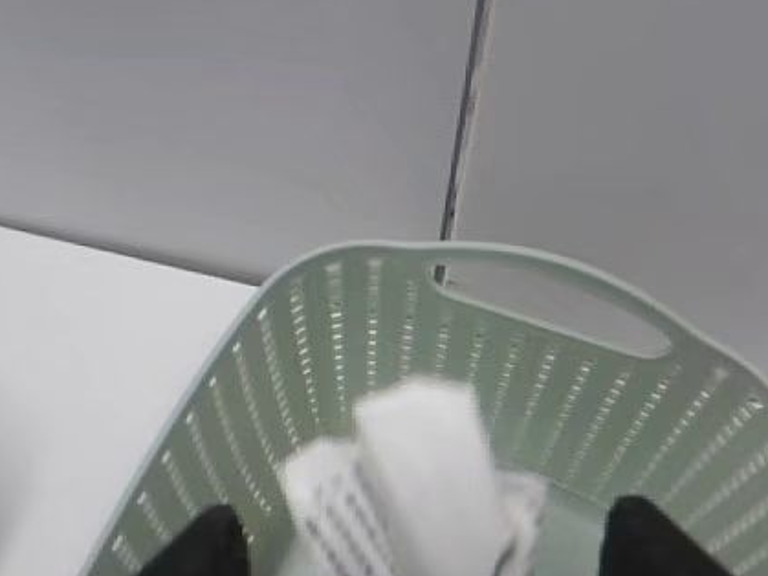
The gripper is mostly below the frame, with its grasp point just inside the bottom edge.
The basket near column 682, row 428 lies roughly 6in from the fingertips.
